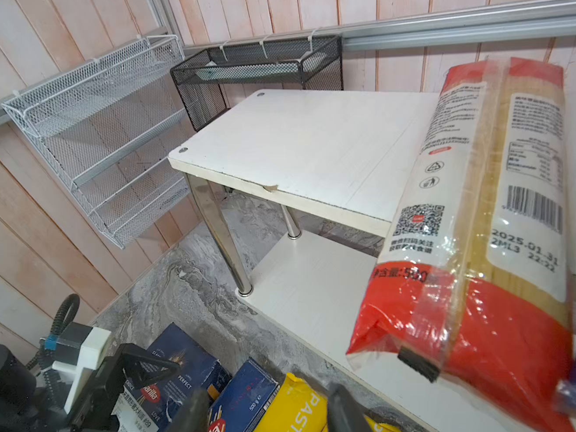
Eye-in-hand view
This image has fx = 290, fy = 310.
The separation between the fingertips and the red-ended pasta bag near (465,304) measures 9.8 cm.
